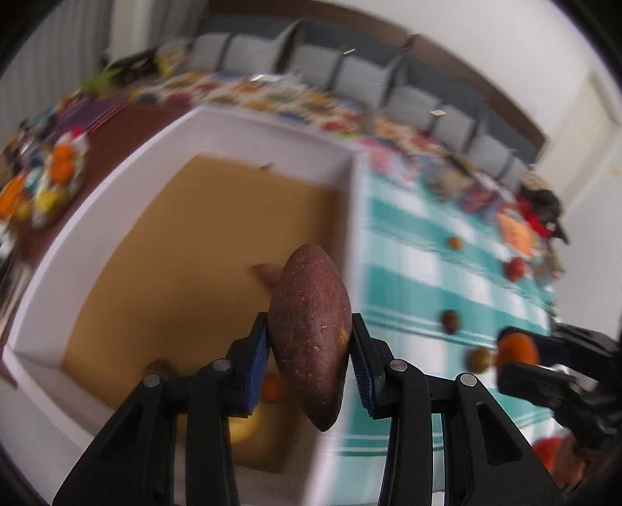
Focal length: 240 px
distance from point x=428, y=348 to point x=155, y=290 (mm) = 380
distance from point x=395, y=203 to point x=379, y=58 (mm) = 1034
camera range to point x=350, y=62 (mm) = 911
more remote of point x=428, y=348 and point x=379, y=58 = point x=379, y=58
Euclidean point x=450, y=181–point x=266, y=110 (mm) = 673
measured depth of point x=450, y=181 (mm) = 510
